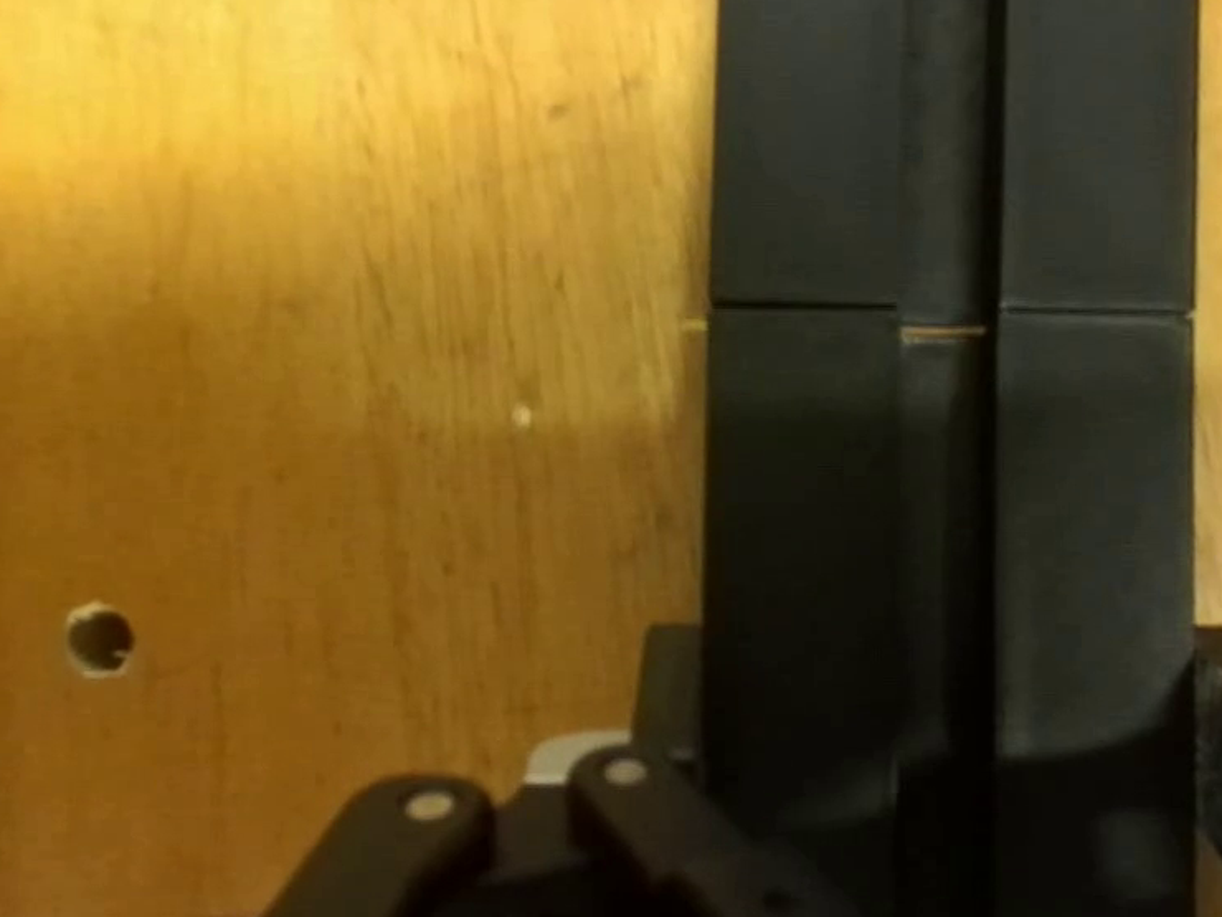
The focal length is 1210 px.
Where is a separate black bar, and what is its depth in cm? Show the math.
Location: (1097, 587)
Endpoints: (995, 629), (1190, 630)
Size in pixels = √((1190 − 995)² + (630 − 629)²) = 195 px
True size ≈ 2.4 cm
Distance = focal length × true size / size in pixels = 1210 × 2.4 / 195 = 14.9 cm
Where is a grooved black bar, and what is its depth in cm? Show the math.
Location: (1097, 240)
Endpoints: (1005, 115), (1195, 116)
Size in pixels = √((1195 − 1005)² + (116 − 115)²) = 190 px
True size ≈ 2.3 cm
Distance = focal length × true size / size in pixels = 1210 × 2.3 / 190 = 14.6 cm
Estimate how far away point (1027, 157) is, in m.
0.14
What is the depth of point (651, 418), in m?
0.17
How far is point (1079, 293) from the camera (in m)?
0.14
